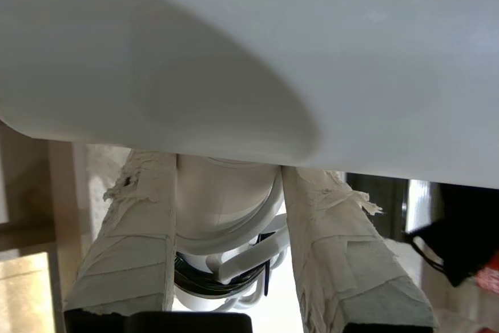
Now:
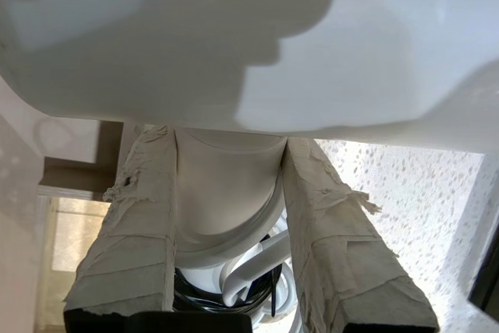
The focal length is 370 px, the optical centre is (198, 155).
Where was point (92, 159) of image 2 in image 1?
[4, 219]
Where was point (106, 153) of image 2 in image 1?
[18, 210]
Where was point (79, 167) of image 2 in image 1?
out of view
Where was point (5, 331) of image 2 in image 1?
out of view
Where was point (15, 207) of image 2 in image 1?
out of view
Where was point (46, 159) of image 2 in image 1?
out of view
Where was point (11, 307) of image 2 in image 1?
out of view
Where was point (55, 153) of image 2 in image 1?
out of view
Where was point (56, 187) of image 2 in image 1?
out of view
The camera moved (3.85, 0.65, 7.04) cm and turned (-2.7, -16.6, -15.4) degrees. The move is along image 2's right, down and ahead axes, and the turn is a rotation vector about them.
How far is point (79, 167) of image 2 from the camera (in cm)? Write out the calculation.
Match in image 1: out of view, so can't triangulate
Depth by eye ≈ 79.1 cm
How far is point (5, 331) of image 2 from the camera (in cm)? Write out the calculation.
Match in image 1: out of view, so can't triangulate
Depth by eye ≈ 85.4 cm
